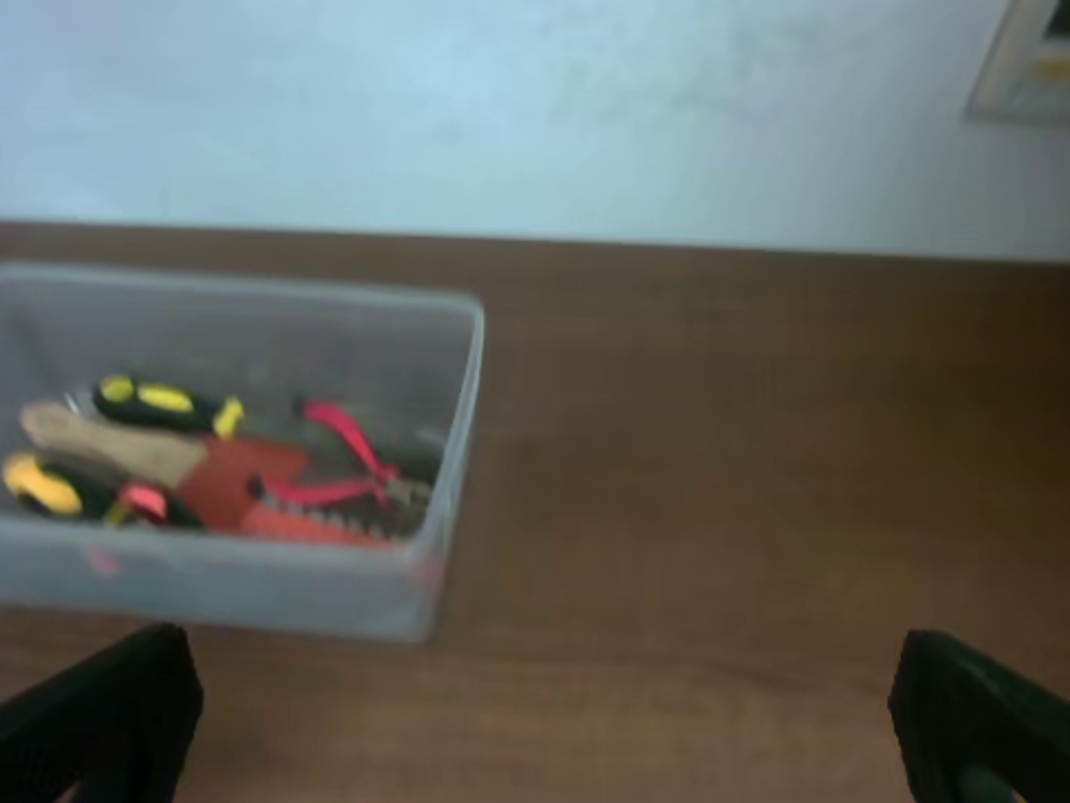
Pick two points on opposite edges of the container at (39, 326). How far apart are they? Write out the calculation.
Actual size ≈ 19.9 cm
Edge pixels: (139, 613), (168, 275)
Size in pixels = √((168 - 139)² + (613 - 275)²) = 339 px
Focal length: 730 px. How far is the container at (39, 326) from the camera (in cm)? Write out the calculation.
Distance = focal length · actual size / size in pixels = 730 · 19.9 / 339 = 42.9 cm
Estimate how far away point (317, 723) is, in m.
0.350
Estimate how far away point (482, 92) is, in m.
0.582
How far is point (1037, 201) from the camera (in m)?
0.633
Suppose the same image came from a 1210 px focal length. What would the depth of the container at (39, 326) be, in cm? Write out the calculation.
Distance = focal length · actual size / size in pixels = 1210 · 19.9 / 339 = 71.0 cm
